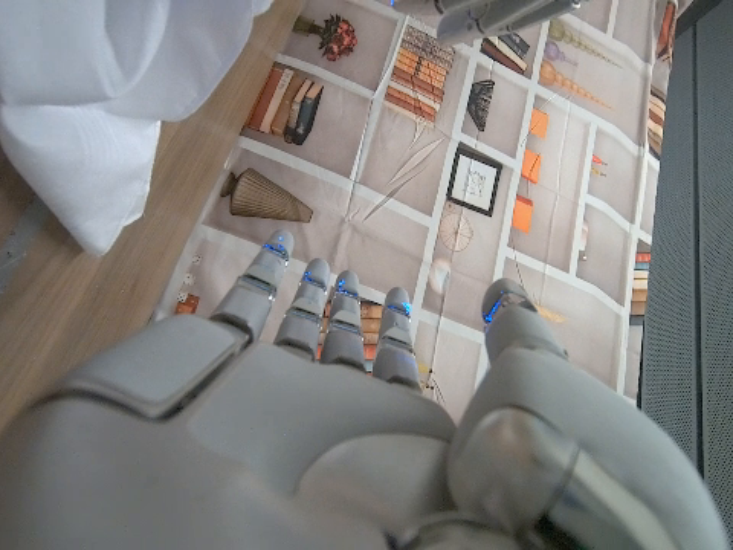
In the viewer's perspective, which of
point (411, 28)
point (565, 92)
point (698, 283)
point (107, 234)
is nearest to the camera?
point (107, 234)

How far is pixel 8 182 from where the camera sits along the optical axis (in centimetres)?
18.6

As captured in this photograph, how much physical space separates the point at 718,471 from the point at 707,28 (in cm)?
177.8

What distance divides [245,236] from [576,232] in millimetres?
625

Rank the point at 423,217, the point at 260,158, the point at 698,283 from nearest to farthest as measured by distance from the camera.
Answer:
the point at 260,158 < the point at 423,217 < the point at 698,283

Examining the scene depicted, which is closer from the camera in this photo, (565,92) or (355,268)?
(355,268)

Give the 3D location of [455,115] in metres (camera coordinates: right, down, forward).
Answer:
(0.168, -0.277, 0.649)

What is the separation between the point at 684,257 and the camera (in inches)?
53.08

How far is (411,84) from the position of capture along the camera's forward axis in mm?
638

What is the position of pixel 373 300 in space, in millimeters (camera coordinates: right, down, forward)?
(11, 38, 538)

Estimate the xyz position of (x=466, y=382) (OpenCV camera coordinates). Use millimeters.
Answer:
(166, 166, 558)

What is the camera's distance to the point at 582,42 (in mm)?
782

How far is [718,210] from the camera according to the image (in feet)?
4.256

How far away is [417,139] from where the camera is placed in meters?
0.617

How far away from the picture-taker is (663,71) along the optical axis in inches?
33.32

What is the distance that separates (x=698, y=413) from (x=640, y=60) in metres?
1.062

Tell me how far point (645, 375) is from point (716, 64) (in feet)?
4.228

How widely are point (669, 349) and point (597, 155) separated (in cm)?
99.0

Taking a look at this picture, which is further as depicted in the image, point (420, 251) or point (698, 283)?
point (698, 283)

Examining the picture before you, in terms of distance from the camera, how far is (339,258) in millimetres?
536

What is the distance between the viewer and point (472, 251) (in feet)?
1.986

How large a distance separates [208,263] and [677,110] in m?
2.126

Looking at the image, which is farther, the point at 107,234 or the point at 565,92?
the point at 565,92
